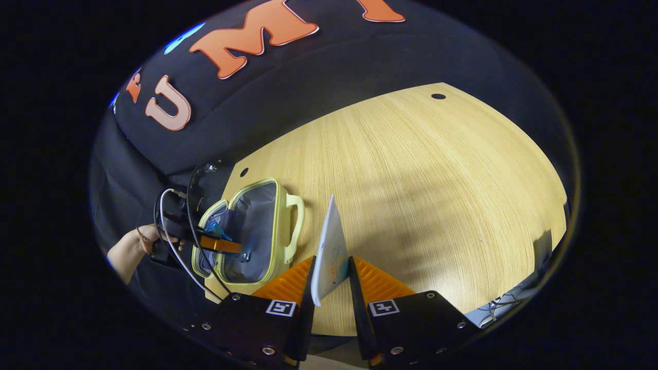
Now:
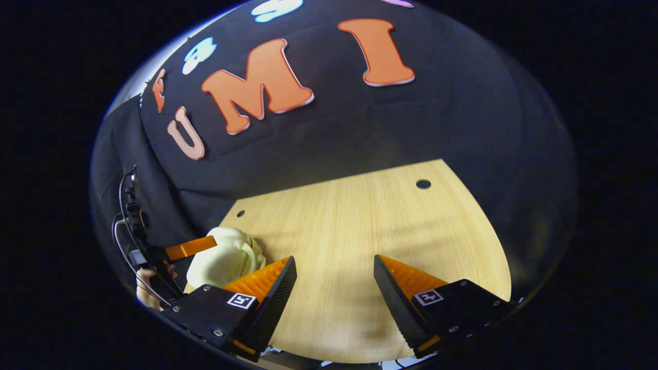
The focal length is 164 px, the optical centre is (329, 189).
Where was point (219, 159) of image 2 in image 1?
[209, 114]
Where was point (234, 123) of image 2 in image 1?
[227, 66]
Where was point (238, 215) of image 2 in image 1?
[242, 174]
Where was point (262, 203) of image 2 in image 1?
[267, 151]
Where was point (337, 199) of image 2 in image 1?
[356, 123]
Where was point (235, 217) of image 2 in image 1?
[238, 178]
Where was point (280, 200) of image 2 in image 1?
[289, 144]
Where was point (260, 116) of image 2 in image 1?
[259, 52]
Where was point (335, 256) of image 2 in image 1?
[387, 167]
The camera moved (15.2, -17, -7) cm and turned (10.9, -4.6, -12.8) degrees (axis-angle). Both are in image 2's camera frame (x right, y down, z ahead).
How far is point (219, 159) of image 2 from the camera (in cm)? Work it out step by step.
Same point in image 1: (209, 114)
Lens distortion: too large to triangulate
Estimated depth ~ 61.4 cm
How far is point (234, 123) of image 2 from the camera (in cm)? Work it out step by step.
Same point in image 1: (227, 66)
Lens distortion: too large to triangulate
Estimated depth ~ 47.7 cm
